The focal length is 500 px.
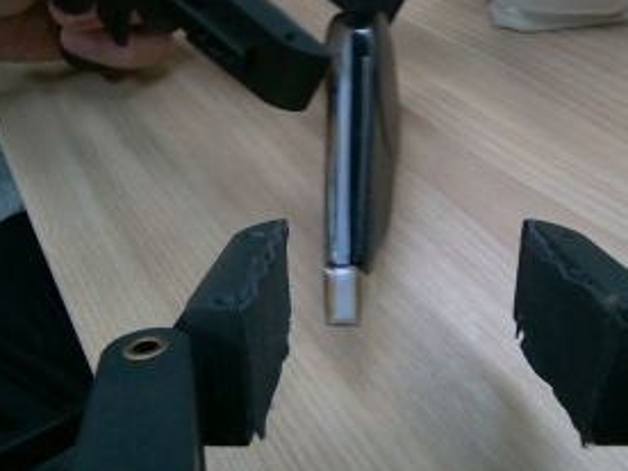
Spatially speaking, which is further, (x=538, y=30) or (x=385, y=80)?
(x=538, y=30)

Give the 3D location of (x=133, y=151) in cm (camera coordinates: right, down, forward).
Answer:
(-7.4, -3.5, 21.1)

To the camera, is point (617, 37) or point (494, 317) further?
point (617, 37)

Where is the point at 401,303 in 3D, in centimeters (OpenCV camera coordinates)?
(2.5, 1.9, 14.0)

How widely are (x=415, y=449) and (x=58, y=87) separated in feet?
0.790

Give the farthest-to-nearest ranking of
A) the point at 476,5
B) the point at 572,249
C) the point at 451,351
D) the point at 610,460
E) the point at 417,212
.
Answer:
the point at 476,5 → the point at 417,212 → the point at 451,351 → the point at 610,460 → the point at 572,249

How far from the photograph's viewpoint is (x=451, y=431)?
117 mm

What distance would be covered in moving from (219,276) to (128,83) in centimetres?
20.5

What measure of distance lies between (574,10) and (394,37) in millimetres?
74

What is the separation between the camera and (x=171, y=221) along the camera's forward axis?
182mm

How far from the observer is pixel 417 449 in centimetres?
11.7

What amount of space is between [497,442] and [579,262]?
0.060m

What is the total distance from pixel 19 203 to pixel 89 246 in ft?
4.104

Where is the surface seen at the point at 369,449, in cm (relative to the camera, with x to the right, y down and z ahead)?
(1.4, 5.2, 11.9)

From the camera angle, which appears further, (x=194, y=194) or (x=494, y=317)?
(x=194, y=194)

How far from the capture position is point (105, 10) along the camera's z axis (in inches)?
6.16

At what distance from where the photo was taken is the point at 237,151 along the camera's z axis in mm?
196

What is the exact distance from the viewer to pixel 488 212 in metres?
0.150

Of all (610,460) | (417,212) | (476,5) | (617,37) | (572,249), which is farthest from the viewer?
(476,5)

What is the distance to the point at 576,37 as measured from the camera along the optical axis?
0.620ft

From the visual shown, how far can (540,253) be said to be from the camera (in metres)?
0.078

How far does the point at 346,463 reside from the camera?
11.9cm

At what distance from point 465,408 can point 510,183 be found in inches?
2.93
